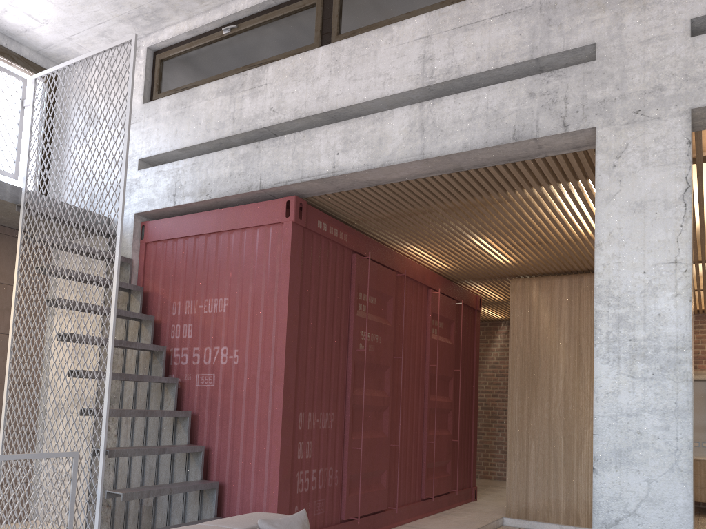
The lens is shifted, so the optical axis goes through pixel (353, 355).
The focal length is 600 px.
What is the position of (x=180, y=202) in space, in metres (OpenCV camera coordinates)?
(-1.63, -1.44, 5.70)

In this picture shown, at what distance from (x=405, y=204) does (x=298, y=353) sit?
65.0 inches

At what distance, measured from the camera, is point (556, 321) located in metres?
7.65

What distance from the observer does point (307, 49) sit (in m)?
5.17

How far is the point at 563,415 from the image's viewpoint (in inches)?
295

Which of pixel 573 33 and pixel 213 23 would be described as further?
pixel 213 23

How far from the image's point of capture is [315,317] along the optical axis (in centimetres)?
546

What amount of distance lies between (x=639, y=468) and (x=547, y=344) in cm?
432

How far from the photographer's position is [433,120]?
4414 mm

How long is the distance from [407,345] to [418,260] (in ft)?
3.64

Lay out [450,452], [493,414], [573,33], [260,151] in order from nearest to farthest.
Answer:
[573,33]
[260,151]
[450,452]
[493,414]

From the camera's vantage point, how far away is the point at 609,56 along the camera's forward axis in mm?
3819

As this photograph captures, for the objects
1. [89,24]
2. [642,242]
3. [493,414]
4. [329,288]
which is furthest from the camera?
[493,414]

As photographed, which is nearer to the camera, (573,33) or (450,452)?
(573,33)

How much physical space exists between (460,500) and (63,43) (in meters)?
7.35

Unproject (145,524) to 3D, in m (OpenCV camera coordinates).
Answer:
(-1.91, 1.55, 5.54)

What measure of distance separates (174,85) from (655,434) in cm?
539

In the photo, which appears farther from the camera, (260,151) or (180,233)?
(180,233)

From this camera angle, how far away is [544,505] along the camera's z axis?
296 inches

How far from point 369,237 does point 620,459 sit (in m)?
3.57

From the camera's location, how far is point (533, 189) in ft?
16.4

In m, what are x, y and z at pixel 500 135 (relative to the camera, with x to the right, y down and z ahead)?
(1.01, -1.51, 4.14)

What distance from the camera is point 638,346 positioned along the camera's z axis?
3.57 m
